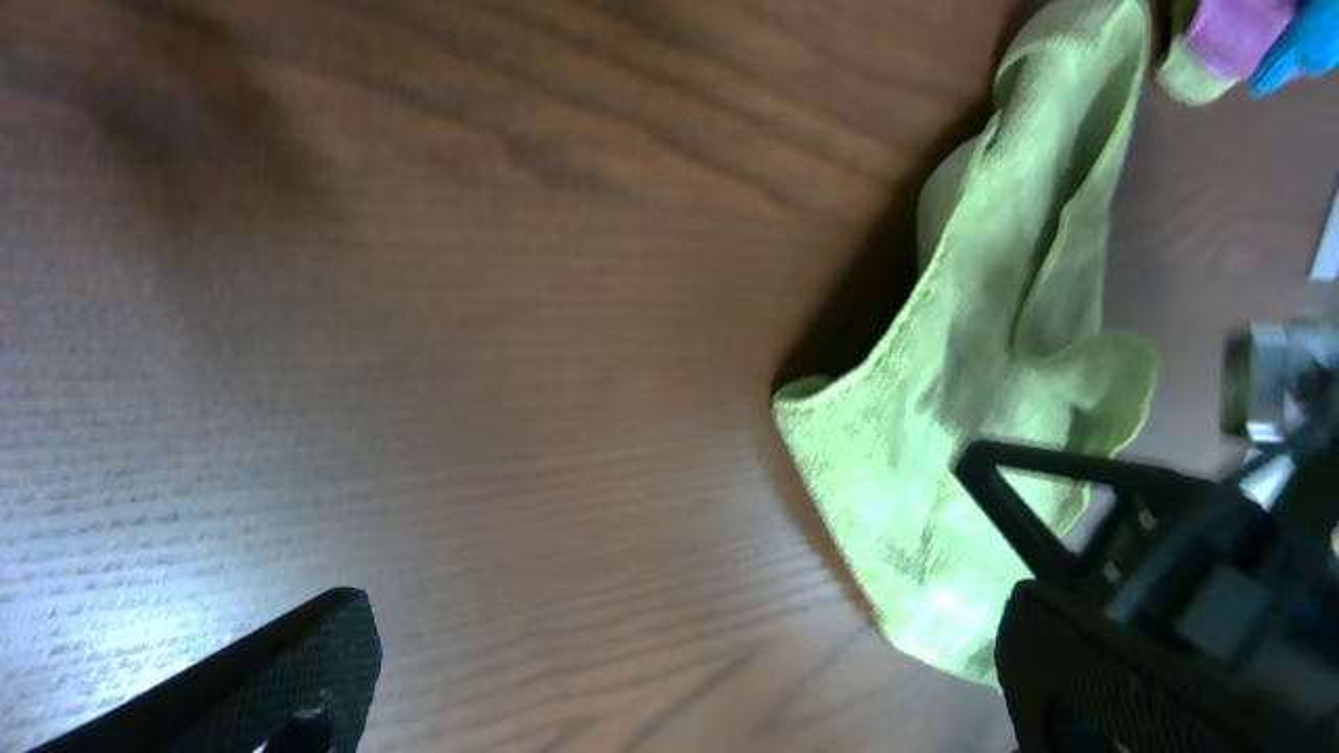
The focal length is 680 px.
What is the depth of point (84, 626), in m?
0.145
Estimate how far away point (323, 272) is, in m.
0.156
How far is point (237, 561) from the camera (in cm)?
16.0
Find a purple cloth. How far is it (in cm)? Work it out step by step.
Location: (1243, 44)
Edge pixels: (1187, 39), (1277, 39)
Apparent span = 1277 - 1187 = 90 px
Actual span ≈ 4.8 cm
Distance = focal length · actual span / apparent span = 680 · 4.8 / 90 = 36.3 cm
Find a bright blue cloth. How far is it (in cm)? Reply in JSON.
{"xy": [1304, 53], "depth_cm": 36.1}
